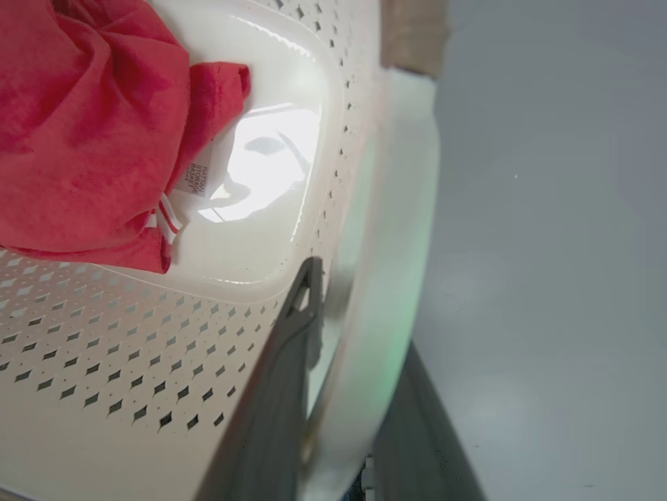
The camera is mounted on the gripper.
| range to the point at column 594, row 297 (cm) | 33.4 |
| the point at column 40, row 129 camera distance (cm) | 16.7 |
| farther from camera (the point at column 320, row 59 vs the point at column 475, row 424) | point at column 475, row 424 |
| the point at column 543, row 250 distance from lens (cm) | 33.7 |
